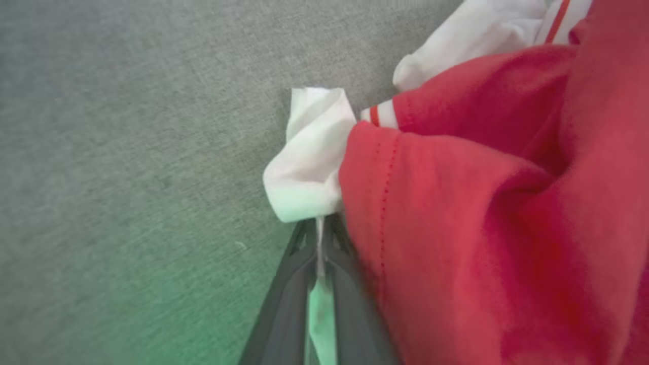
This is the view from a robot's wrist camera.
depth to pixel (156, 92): 98 mm
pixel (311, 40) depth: 116 mm
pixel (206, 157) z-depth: 99 mm
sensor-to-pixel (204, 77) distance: 103 mm
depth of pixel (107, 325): 86 mm
